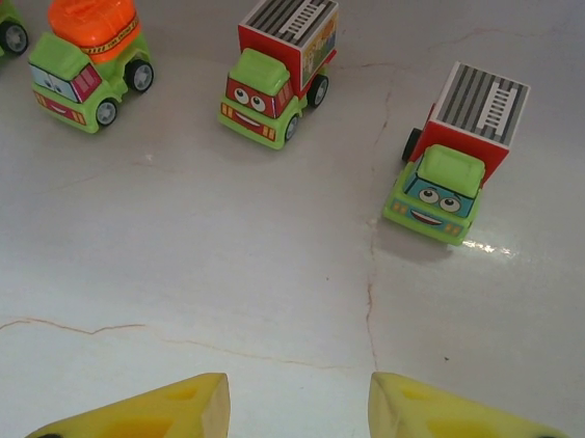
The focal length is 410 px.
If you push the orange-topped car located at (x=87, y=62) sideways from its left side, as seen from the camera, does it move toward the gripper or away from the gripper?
toward the gripper
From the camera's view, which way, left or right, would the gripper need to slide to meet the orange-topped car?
left
